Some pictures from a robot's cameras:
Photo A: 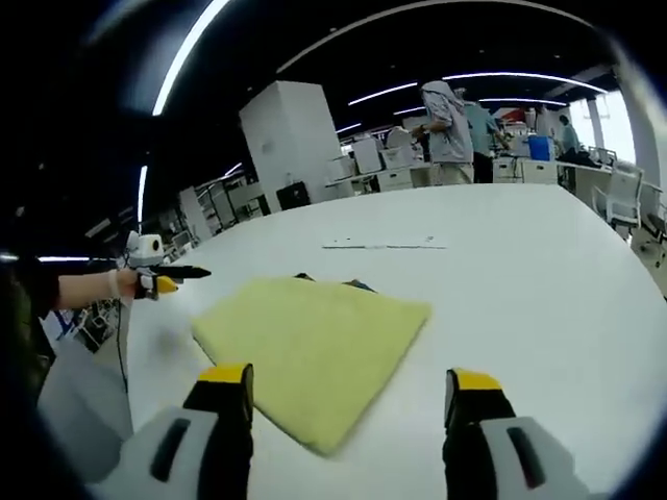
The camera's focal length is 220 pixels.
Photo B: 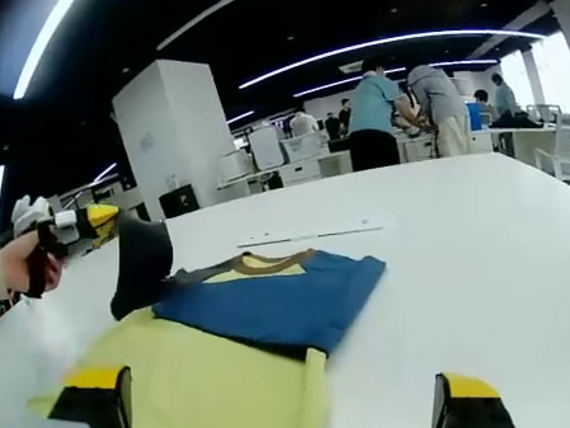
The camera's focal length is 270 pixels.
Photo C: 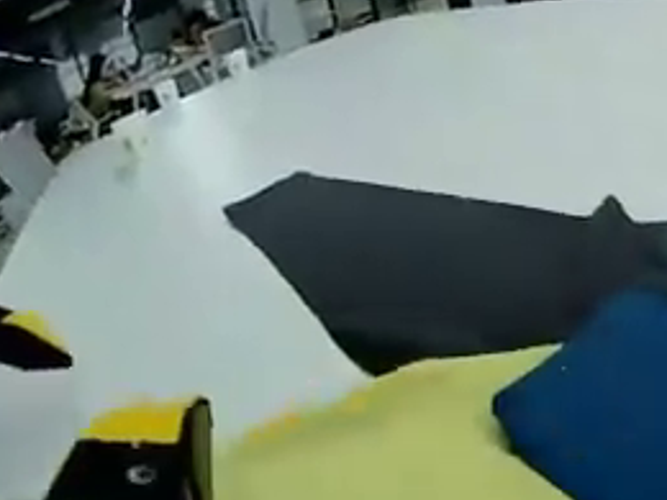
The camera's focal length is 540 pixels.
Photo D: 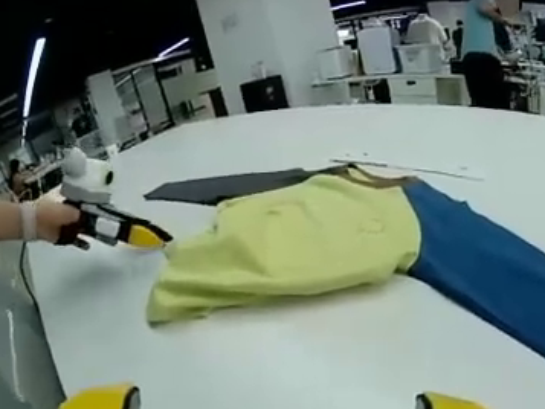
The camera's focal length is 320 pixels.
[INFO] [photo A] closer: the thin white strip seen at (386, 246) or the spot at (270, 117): The thin white strip seen at (386, 246)
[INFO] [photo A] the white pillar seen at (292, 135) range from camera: 2438 mm
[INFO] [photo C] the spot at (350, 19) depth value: 5516 mm
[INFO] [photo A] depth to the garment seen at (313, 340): 243 mm
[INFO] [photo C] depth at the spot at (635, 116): 359 mm
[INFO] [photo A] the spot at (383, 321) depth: 239 mm
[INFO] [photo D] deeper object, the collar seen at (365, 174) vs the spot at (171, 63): The spot at (171, 63)
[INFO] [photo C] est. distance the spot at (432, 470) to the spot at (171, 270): 295 mm
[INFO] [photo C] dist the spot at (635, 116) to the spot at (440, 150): 162 mm
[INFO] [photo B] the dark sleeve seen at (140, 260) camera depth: 330 mm
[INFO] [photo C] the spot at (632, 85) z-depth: 419 mm
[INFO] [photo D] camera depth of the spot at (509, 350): 173 mm
